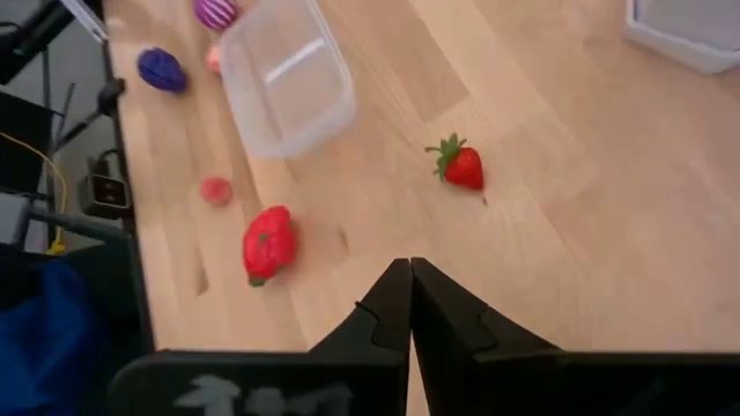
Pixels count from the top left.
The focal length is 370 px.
1. If this photo were mirrored left-to-right, would the small strawberry located at column 458, row 162 appear on the right or left of the red toy strawberry located at column 271, row 242?
a) left
b) right
a
2. A point further along the ray from the small strawberry located at column 458, row 162 past the red toy strawberry located at column 271, row 242 lies on which side of the red toy strawberry located at column 271, row 242, left or right?
a) right
b) left
b
3. Calling sorted(objects, key=lambda o: o.y) on pixel coordinates with y pointing down, which is first, the small strawberry located at column 458, row 162 or the red toy strawberry located at column 271, row 242?
a) the red toy strawberry
b) the small strawberry
b
4. When handing tools across in bottom-to-top image order, which of the red toy strawberry located at column 271, row 242 or the small strawberry located at column 458, row 162 passes over last?
a) the red toy strawberry
b) the small strawberry
b
